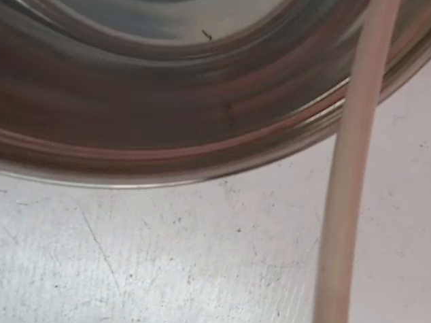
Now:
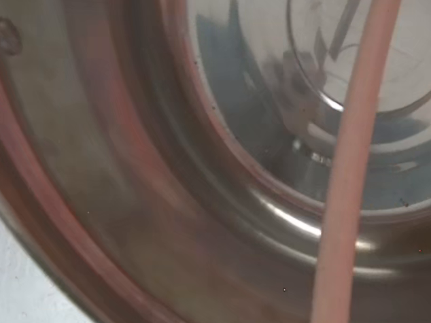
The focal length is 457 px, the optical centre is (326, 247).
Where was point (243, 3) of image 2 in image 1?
out of view
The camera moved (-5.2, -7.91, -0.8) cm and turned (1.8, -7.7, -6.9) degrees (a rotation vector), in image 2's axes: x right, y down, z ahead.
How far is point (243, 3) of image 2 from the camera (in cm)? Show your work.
Match in image 1: out of view, so can't triangulate
Estimated depth ≈ 21.5 cm
